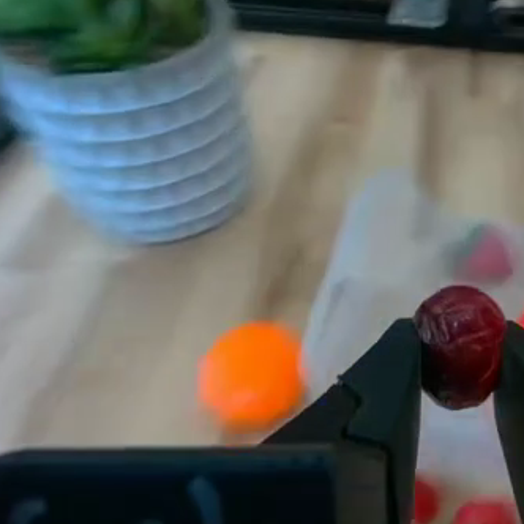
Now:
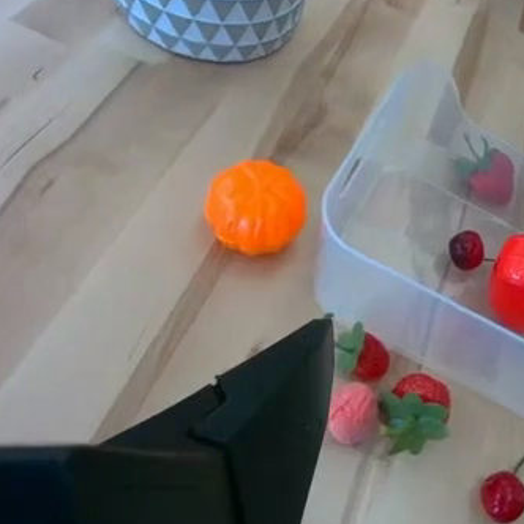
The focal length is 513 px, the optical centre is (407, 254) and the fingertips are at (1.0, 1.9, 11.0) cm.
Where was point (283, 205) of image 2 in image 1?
[278, 363]
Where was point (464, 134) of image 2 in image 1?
[445, 222]
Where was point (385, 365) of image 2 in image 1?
[434, 503]
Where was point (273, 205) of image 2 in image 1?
[269, 367]
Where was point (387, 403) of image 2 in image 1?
out of view
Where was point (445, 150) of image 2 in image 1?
[431, 244]
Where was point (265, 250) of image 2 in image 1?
[275, 413]
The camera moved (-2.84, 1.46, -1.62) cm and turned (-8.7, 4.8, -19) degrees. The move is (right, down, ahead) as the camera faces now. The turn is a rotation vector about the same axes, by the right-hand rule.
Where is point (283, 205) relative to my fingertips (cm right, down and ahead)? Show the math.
Same point in image 1: (278, 363)
Lens distortion: small
Without the rotation = (278, 363) rotated by (8.7, -4.8, 19) degrees = (218, 231)
Shift in x = 218 - 283 = -65 px
Pixels from centre = 218 - 407 = -189 px
Depth = (focal length * move right - pixels from centre * move ahead) / shift = (513 * (-2.84) - (-189) * (-1.62)) / (-65) = (-1456.92 - 306.18) / (-65) = -1763.1 / (-65) = 27.1 cm
Right of the camera = (x - centre x) * depth / focal length = (283 - 407) * 27.1 / 513 = -6.6 cm
Down from the camera = (y - centre y) * depth / focal length = (205 - 254) * 27.1 / 513 = -2.6 cm
From the fingertips = (right, down, depth) - fingertips = (-6.6, -2.6, 27.1) - (1.0, 1.9, 11.0) = (-7.6, -4.5, 16.1) cm
Between the fingers? no
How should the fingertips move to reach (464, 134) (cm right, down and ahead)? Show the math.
Same point in image 1: (445, 222)
Lens distortion: small
Without the rotation = (445, 222) rotated by (8.7, -4.8, 19) degrees = (424, 151)
Shift in x = 424 - 464 = -40 px
Pixels from centre = 424 - 407 = 17 px
Depth = (focal length * move right - pixels from centre * move ahead) / shift = (513 * (-2.84) - 17 * (-1.62)) / (-40) = (-1456.92 - (-27.54)) / (-40) = -1429.38 / (-40) = 35.7 cm
Right of the camera = (x - centre x) * depth / focal length = (464 - 407) * 35.7 / 513 = 4.0 cm
Down from the camera = (y - centre y) * depth / focal length = (134 - 254) * 35.7 / 513 = -8.4 cm
From the fingertips = (right, down, depth) - fingertips = (4.0, -8.4, 35.7) - (1.0, 1.9, 11.0) = (3.0, -10.3, 24.7) cm
Between the fingers? no
